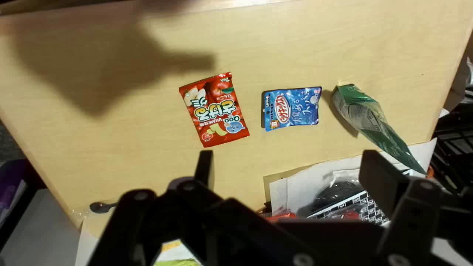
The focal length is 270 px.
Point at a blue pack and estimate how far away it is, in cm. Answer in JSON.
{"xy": [292, 108], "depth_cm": 55.0}
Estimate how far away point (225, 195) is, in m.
0.667
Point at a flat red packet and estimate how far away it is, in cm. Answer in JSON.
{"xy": [214, 109], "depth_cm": 52.5}
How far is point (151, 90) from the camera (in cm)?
49.7
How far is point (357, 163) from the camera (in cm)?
66.3
